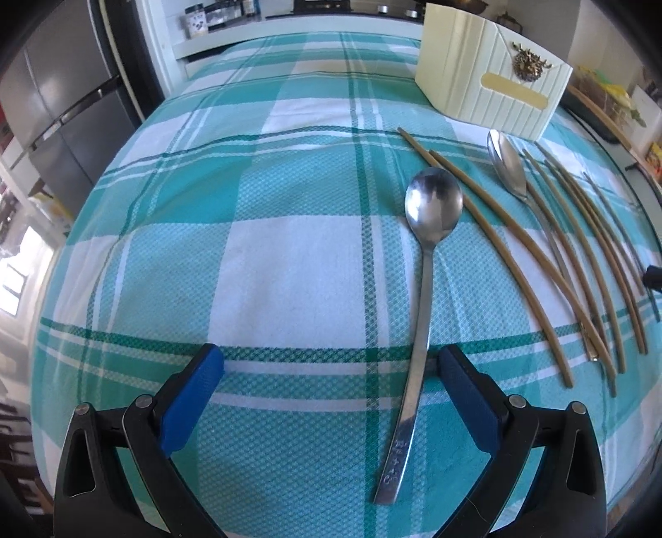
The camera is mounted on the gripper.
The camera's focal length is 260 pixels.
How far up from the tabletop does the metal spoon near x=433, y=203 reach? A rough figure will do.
About 0.03 m

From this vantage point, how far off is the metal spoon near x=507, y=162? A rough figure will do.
About 0.16 m

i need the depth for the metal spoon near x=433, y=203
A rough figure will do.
About 0.12 m

